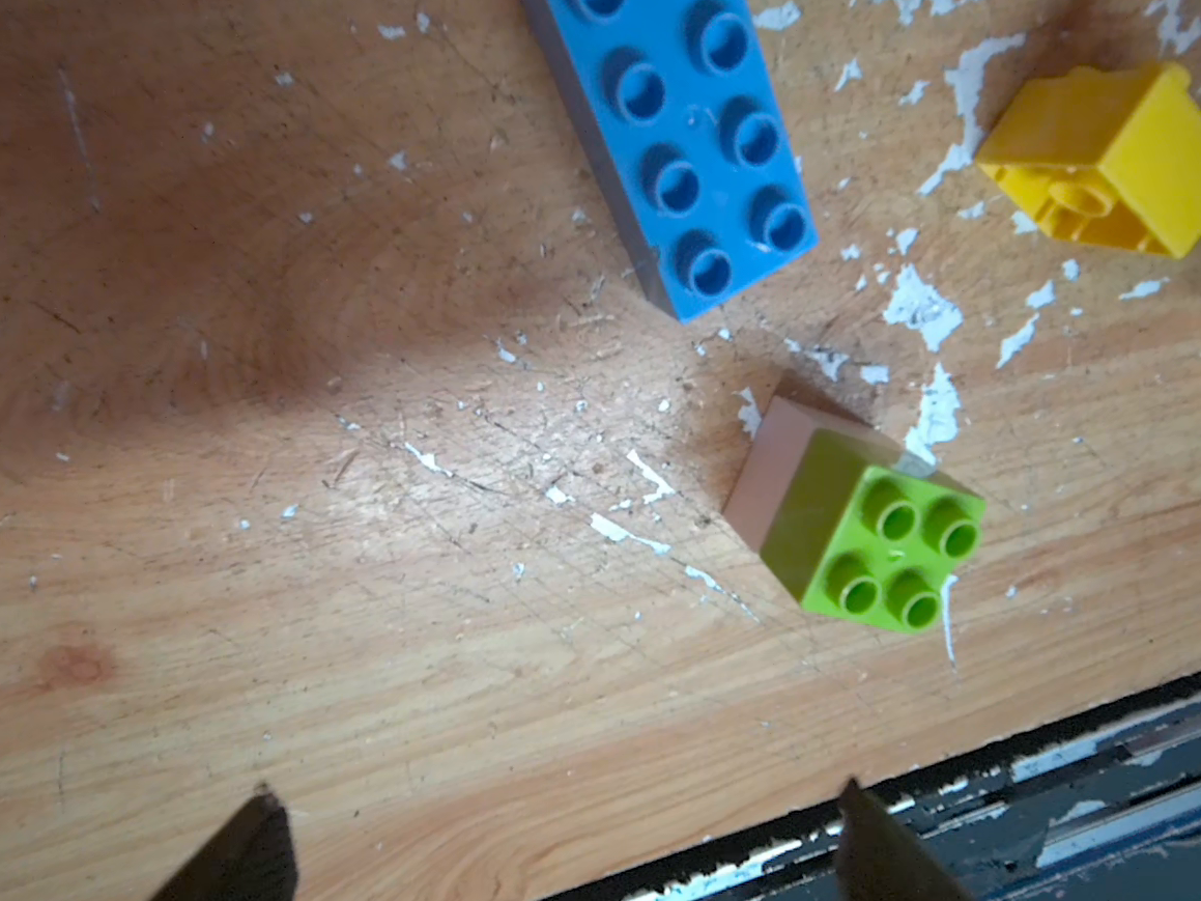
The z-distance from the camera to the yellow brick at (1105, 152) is 13.0 cm.
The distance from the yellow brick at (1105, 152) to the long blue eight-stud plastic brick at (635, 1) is 9.2 cm.
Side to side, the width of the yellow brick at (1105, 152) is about 4.3 cm.
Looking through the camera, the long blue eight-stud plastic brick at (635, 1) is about 11.6 cm away.
